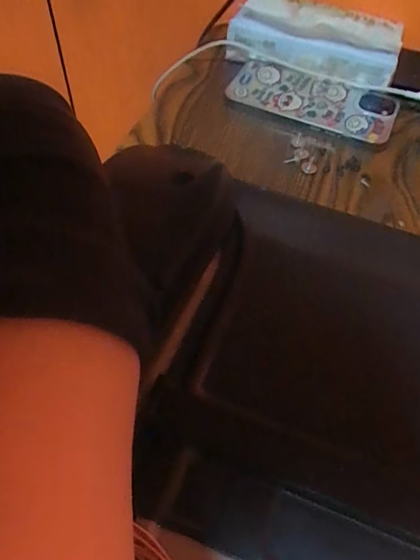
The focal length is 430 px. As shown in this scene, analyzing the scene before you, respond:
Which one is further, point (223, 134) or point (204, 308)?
point (223, 134)

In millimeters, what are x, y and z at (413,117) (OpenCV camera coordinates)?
(168, -135, 361)

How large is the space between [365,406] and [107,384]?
0.131 m

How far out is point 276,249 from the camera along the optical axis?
247 millimetres

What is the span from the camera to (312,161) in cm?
32.8

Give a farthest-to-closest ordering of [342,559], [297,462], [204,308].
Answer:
[204,308] → [297,462] → [342,559]

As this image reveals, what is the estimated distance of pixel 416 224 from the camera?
30.7cm

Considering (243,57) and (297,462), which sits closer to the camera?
(297,462)

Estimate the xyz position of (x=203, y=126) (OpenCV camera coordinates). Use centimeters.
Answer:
(-0.5, -12.1, 34.1)

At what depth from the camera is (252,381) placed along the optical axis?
0.202 metres

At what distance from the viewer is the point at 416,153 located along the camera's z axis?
0.345 meters

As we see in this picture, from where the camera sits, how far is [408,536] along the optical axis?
167 mm

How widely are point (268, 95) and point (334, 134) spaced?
6.1 cm

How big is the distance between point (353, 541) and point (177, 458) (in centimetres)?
7.4

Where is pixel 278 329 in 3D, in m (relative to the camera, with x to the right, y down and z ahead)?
(0.034, 0.025, 0.218)

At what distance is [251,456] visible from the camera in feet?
0.603

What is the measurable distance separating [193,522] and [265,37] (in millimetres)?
335

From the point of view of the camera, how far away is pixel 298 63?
358 millimetres

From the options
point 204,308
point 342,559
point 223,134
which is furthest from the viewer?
point 223,134

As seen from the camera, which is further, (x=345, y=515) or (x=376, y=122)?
(x=376, y=122)

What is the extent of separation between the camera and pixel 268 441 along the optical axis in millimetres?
188

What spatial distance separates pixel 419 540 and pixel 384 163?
258mm

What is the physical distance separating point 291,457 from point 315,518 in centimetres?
2.4
